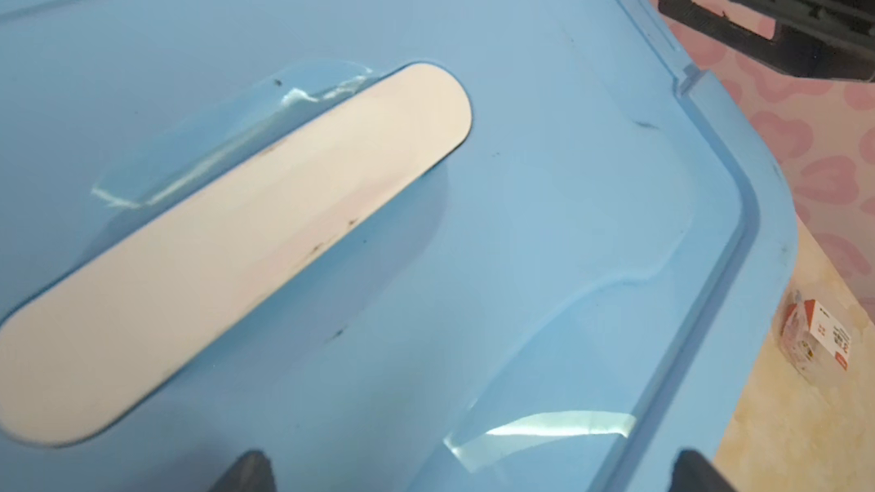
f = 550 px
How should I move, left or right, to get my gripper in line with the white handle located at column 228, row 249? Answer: left
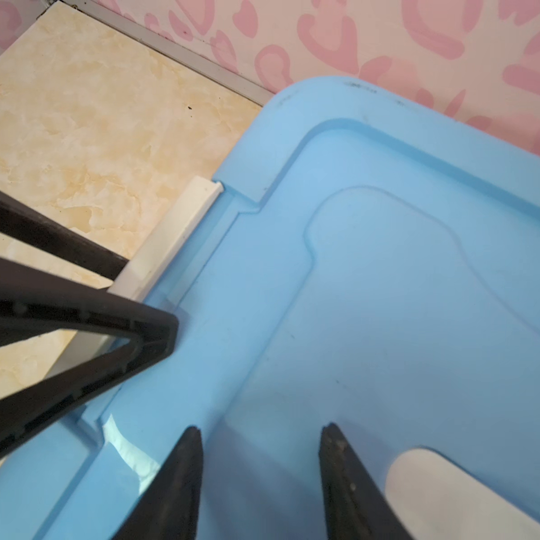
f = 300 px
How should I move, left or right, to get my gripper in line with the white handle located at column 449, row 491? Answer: right
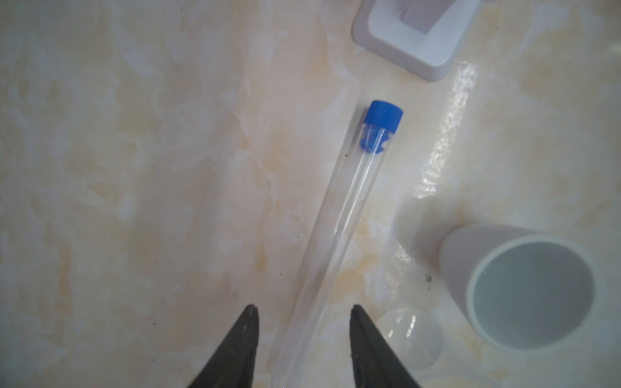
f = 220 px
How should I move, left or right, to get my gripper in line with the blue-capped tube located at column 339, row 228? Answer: right
